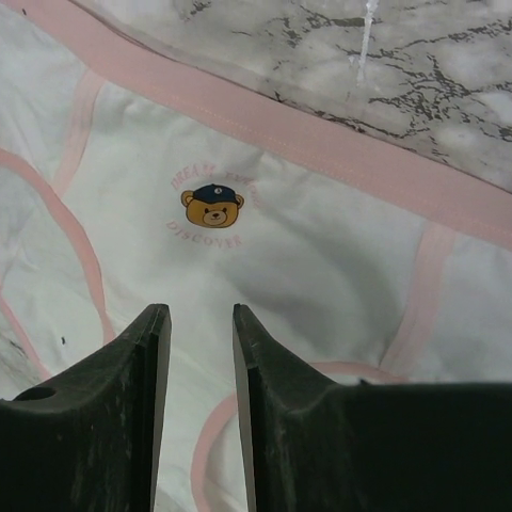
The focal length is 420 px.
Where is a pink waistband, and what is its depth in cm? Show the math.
Location: (433, 191)
Edge pixels: (270, 151), (288, 107)
Span in pixels = sqrt((288 - 270)^2 + (151 - 107)^2) = 48 px
Actual span ≈ 1.5 cm
Depth = focal length * actual span / span in pixels = 420 * 1.5 / 48 = 13.1 cm
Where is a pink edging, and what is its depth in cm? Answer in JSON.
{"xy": [225, 411], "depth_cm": 20.4}
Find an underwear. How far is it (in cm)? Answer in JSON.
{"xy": [115, 180], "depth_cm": 18.3}
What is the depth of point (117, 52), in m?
0.160
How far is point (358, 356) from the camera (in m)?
0.161
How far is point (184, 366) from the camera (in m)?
0.205
